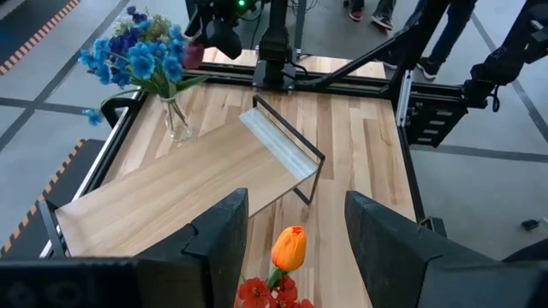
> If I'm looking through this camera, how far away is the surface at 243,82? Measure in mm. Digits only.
846
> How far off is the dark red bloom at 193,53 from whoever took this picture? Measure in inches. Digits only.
19.3
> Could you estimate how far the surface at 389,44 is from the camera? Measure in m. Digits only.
0.702
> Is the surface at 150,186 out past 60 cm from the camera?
No
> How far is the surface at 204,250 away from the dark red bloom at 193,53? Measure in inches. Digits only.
19.3
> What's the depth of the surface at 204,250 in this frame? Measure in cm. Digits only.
6.1
